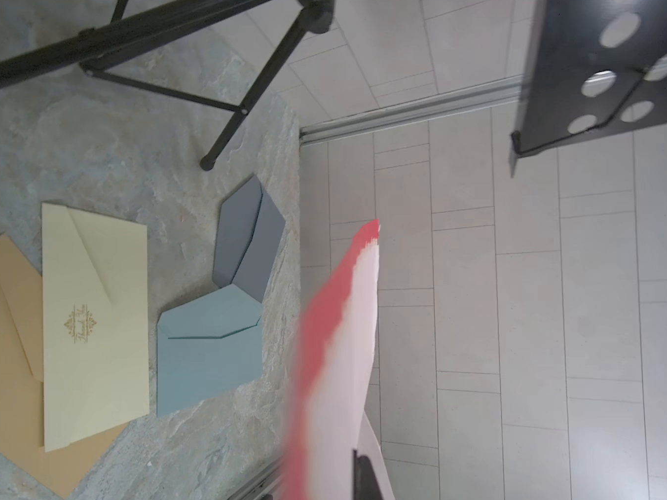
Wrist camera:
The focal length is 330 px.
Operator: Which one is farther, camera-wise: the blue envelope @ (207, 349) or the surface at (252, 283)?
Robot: The surface at (252, 283)
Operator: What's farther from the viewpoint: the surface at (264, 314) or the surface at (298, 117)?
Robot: The surface at (298, 117)
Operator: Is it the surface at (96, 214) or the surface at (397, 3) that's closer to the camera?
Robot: The surface at (96, 214)
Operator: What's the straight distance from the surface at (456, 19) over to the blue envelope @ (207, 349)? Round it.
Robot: ~0.62 metres
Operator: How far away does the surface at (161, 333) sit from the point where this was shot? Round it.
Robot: ~0.44 metres
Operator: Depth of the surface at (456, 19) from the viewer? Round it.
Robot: ~0.54 metres
